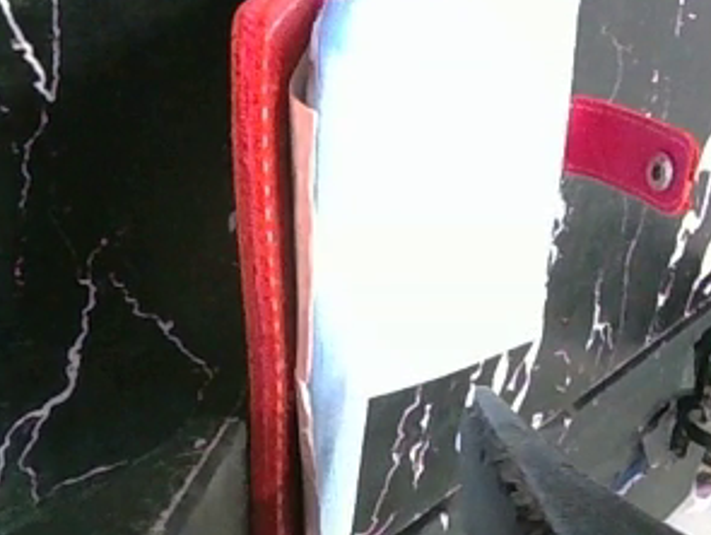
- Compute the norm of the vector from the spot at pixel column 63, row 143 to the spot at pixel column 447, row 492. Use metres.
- 0.182 metres
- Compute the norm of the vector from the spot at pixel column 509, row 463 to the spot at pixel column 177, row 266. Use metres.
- 0.084 metres
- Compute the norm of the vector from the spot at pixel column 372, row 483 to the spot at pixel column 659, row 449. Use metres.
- 0.245 metres
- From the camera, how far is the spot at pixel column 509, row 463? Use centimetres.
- 10.6 centimetres
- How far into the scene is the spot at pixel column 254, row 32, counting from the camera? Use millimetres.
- 135 millimetres
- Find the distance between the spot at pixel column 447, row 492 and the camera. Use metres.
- 0.286 metres
